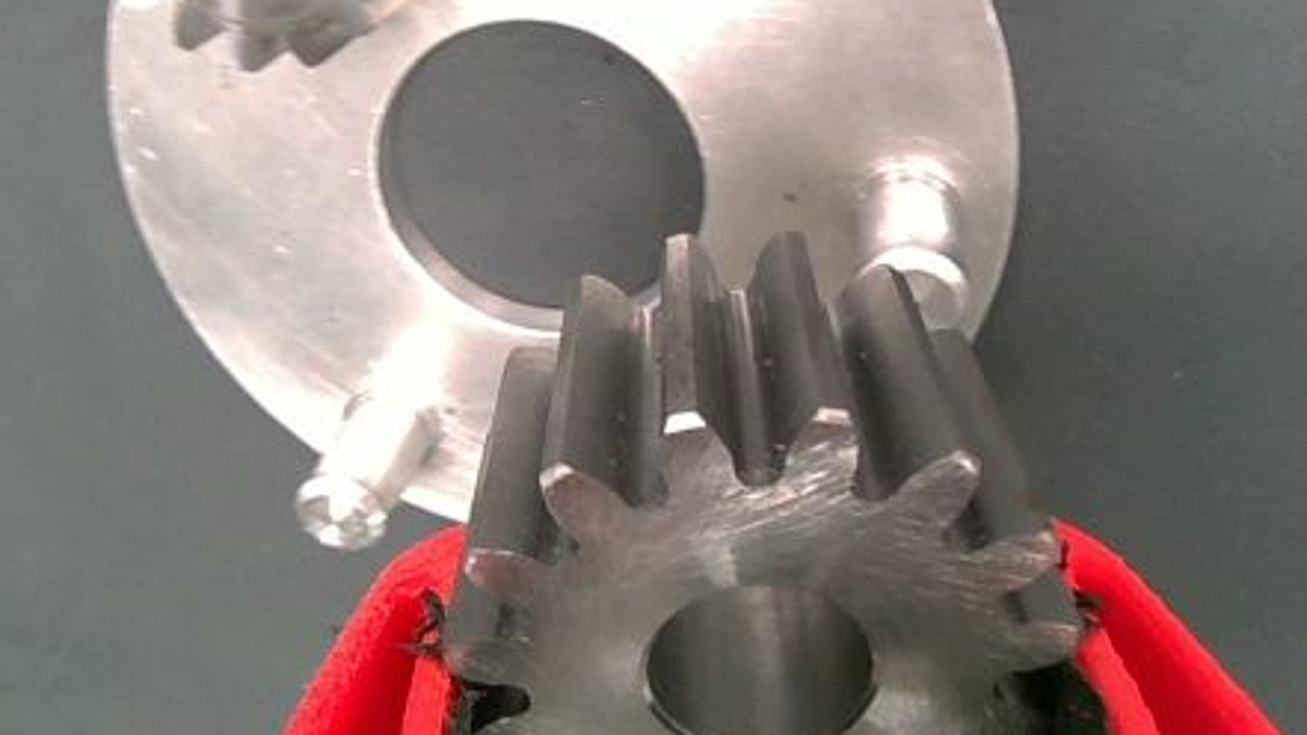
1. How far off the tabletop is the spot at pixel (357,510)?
3.2cm
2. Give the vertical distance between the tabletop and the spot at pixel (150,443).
0.0cm
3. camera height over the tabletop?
15.7cm
